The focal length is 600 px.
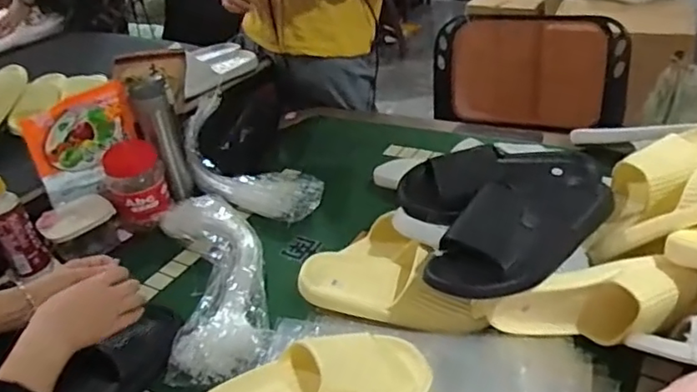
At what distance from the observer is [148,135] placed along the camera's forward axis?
977 millimetres

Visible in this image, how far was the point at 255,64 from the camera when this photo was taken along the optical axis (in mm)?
1285

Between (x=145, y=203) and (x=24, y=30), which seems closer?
(x=145, y=203)

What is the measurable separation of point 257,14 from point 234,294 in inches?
27.99

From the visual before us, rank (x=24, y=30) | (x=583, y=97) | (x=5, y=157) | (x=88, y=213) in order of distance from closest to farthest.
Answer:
(x=88, y=213), (x=5, y=157), (x=24, y=30), (x=583, y=97)

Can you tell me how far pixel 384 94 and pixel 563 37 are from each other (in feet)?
3.40

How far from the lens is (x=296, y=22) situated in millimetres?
1252

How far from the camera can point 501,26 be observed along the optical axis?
2231mm

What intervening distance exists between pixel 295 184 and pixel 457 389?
0.49 meters

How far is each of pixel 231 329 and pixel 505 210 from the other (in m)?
0.35

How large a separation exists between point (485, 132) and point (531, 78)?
49.06 inches

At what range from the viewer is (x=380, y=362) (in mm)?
630

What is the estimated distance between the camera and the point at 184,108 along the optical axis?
1.11m

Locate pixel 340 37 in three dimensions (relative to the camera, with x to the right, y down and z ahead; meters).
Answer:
(-0.018, -0.335, 1.263)

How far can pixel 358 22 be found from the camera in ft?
4.12

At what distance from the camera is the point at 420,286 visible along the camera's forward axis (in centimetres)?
71.3

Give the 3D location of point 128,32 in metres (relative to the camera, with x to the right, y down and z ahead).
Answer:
(-0.692, -0.515, 1.858)

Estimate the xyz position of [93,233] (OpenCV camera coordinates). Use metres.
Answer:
(-0.402, 0.060, 0.931)

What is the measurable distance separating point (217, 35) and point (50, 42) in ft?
1.74

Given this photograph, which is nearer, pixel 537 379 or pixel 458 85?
pixel 537 379

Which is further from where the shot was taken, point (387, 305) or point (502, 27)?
point (502, 27)

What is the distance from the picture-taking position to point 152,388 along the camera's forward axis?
0.69 meters

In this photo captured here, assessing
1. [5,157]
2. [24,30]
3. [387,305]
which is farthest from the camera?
[24,30]
